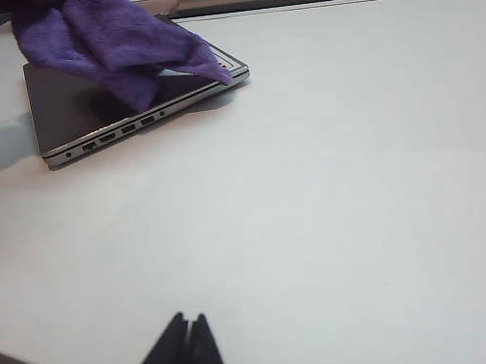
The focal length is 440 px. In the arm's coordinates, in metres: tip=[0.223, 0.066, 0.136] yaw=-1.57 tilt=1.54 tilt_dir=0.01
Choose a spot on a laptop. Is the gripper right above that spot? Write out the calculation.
Laptop: pixel (73, 119)
Going straight down, the gripper lands: below the image
Error right in the image ≈ -0.194 m
Error up in the image ≈ 0.348 m
Image right, in the arm's axes = (cos(yaw), sin(yaw)) = (cos(-1.57), sin(-1.57)) = (0.001, -1.000)
Image up, in the arm's axes = (-sin(yaw), cos(yaw)) = (1.000, 0.001)
Move = error right · image right + error up · image up = -0.194 · (0.001, -1.000) + 0.348 · (1.000, 0.001) = (0.348, 0.194) m
Target = tip + move = (0.223, 0.066) + (0.348, 0.194) = (0.571, 0.260) m
Distance to move = √(0.348² + 0.194²) = 0.398 m
Lined up (within 0.02 m)? 0.398 ≥ 0.02, so no
